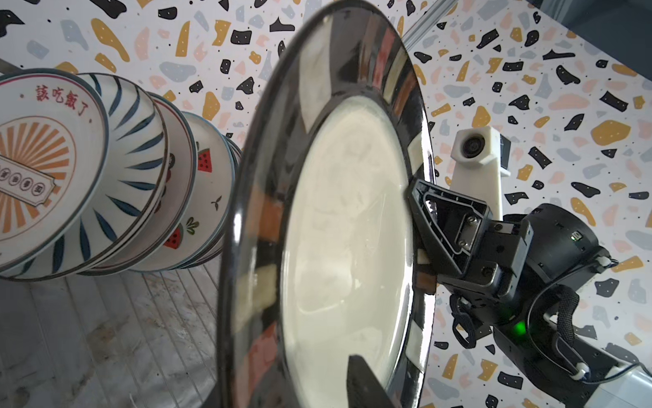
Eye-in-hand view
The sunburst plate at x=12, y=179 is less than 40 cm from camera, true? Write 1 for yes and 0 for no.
1

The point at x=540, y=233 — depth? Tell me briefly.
Estimated at 28.7 cm.

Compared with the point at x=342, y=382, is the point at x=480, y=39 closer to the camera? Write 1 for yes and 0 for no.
0

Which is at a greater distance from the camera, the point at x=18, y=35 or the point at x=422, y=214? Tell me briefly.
That's the point at x=18, y=35.

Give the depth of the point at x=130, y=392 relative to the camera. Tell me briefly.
Close to 25.5 cm.

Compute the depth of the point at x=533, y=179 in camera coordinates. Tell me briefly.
The camera is 73.1 cm from the point at x=533, y=179.

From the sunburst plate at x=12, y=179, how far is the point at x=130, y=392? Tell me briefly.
My estimate is 21.6 cm.

